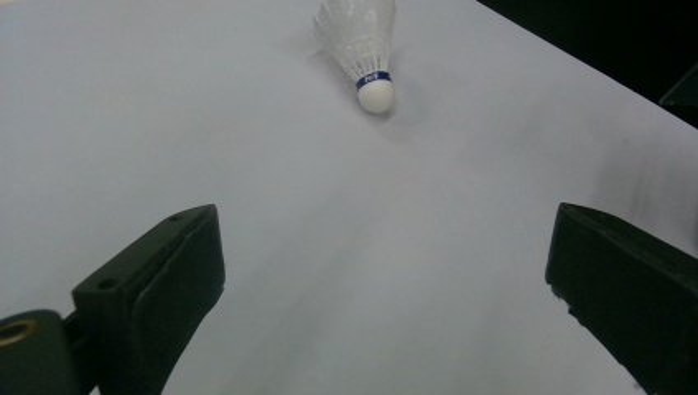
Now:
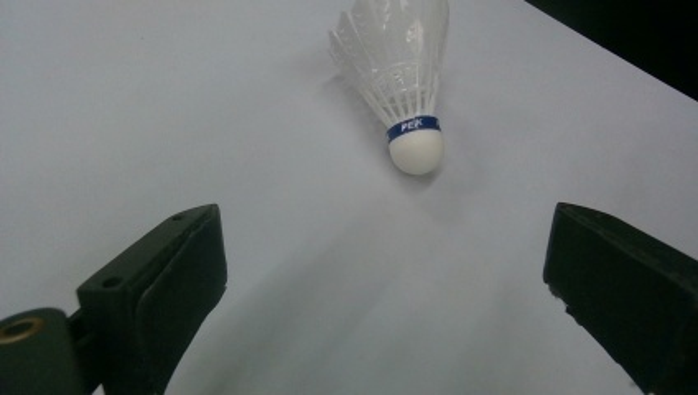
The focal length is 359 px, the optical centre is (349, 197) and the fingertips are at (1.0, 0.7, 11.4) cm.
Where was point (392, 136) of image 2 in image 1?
[358, 86]
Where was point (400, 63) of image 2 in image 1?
[362, 37]
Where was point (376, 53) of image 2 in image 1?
[345, 31]
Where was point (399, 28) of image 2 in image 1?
[360, 13]
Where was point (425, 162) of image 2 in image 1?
[382, 102]
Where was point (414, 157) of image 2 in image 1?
[373, 99]
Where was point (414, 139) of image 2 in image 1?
[372, 86]
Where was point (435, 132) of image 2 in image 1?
[387, 82]
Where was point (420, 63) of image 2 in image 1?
[375, 36]
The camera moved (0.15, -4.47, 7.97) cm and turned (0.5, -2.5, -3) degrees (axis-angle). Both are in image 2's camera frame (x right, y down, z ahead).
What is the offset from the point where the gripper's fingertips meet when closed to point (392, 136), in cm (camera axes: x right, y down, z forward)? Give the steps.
In image 1: (358, 86)
Lens distortion: small
Corrected for the turn = (358, 86) rotated by (-0.5, 2.5, 3) degrees = (379, 90)
Disparity in y = 90 - 136 = -46 px
Pixels from centre = 90 - 197 = -107 px
Depth = (focal length · move down - pixels from centre · move ahead) / disparity = (359 · (-4.47) - (-107) · 7.97) / (-46) = (-1604.73 - (-852.79)) / (-46) = -751.94 / (-46) = 16.3 cm
Right of the camera = (x - centre x) · depth / focal length = (392 - 349) · 16.3 / 359 = 2.0 cm
Down from the camera = (y - centre y) · depth / focal length = (136 - 197) · 16.3 / 359 = -2.8 cm
From the fingertips = (right, down, depth) - fingertips = (2.0, -2.8, 16.3) - (1.0, 0.7, 11.4) = (1.0, -3.5, 4.9) cm
Is that point where the fingertips would close? no
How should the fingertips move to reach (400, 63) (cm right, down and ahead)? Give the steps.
In image 1: (362, 37)
Lens distortion: small
Corrected for the turn = (362, 37) rotated by (-0.5, 2.5, 3) degrees = (386, 42)
Disparity in y = 42 - 63 = -21 px
Pixels from centre = 42 - 197 = -155 px
Depth = (focal length · move down - pixels from centre · move ahead) / disparity = (359 · (-4.47) - (-155) · 7.97) / (-21) = (-1604.73 - (-1235.35)) / (-21) = -369.38 / (-21) = 17.6 cm
Right of the camera = (x - centre x) · depth / focal length = (400 - 349) · 17.6 / 359 = 2.5 cm
Down from the camera = (y - centre y) · depth / focal length = (63 - 197) · 17.6 / 359 = -6.6 cm
From the fingertips = (right, down, depth) - fingertips = (2.5, -6.6, 17.6) - (1.0, 0.7, 11.4) = (1.5, -7.3, 6.2) cm
Is that point where the fingertips would close? no
